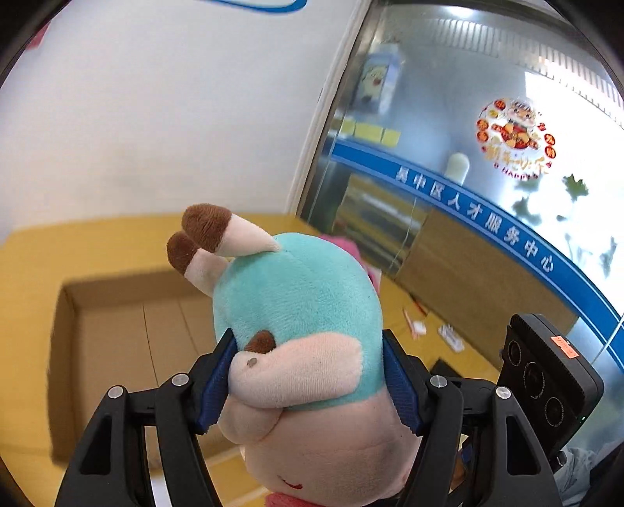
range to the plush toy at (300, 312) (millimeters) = 93
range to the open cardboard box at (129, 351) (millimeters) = 317
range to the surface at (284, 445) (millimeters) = 80
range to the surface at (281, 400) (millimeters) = 80
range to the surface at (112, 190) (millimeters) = 604
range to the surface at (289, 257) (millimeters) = 105
